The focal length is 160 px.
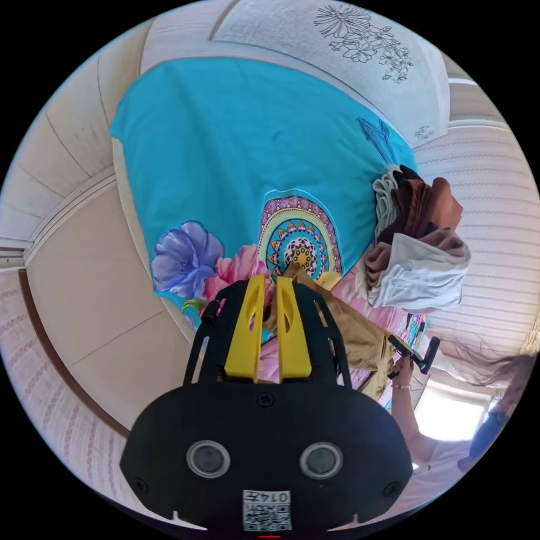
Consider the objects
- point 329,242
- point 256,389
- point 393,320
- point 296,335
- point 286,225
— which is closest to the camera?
point 256,389

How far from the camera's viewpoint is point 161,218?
0.161 metres

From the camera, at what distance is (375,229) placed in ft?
1.269

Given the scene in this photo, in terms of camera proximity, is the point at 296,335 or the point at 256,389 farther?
the point at 296,335

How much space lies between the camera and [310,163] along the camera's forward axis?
0.244 m

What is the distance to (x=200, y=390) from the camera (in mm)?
47

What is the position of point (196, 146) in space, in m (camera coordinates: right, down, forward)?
(-0.098, -0.168, 0.152)

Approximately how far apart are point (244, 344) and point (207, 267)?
5.42 inches

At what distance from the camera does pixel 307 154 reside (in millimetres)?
239

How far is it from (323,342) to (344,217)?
0.310 metres

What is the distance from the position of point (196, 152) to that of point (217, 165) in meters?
0.037

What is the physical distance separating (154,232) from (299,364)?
0.686 feet

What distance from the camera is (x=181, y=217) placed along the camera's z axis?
0.167 m

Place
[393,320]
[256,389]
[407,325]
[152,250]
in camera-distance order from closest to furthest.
[256,389]
[152,250]
[393,320]
[407,325]

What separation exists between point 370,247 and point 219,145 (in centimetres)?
39.9

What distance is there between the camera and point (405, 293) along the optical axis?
1.030ft

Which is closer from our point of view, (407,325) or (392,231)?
(392,231)

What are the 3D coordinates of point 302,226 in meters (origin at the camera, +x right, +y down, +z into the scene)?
(0.051, -0.079, 0.247)

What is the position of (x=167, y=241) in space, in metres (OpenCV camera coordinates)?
(-0.127, -0.041, 0.167)

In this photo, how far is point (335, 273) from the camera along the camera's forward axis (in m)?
0.294

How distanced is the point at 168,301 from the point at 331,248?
30.5cm

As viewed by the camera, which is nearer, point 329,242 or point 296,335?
point 296,335

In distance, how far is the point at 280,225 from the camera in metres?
0.226
